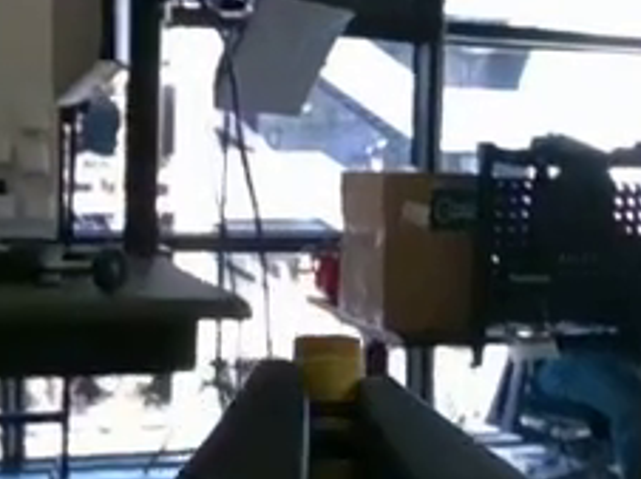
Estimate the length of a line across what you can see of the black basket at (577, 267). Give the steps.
True span ≈ 40.7 cm
Edges: (578, 143), (578, 324)
Apparent span = 324 − 143 = 181 px
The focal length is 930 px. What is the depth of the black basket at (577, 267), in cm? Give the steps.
Depth = focal length × true span / apparent span = 930 × 40.7 / 181 = 209.1 cm
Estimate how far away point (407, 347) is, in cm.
206.9
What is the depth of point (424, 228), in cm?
202.6
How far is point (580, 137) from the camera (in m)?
2.059
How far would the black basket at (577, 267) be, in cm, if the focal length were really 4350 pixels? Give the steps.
Depth = focal length × true span / apparent span = 4350 × 40.7 / 181 = 978.1 cm
